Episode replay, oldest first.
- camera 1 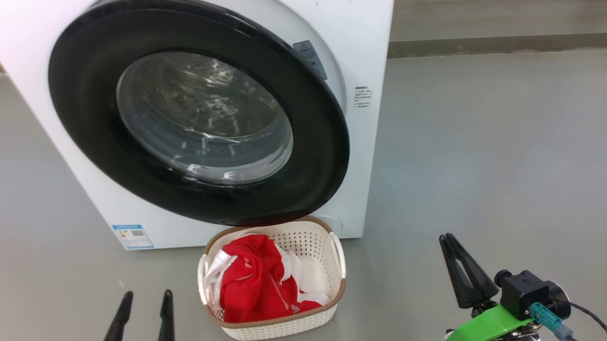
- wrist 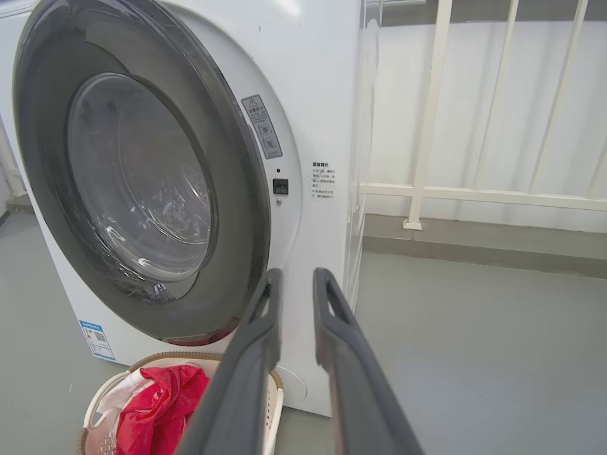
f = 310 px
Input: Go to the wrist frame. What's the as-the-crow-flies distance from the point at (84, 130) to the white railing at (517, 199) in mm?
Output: I get 1425 millimetres.
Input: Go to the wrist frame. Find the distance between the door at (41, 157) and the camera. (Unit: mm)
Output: Looks like 498 millimetres.
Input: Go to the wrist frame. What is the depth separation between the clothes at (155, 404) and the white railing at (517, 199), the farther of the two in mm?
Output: About 803 millimetres further away.
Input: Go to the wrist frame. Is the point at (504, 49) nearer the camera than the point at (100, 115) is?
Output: no
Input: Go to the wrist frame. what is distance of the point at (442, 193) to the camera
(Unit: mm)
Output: Approximately 1348 millimetres.
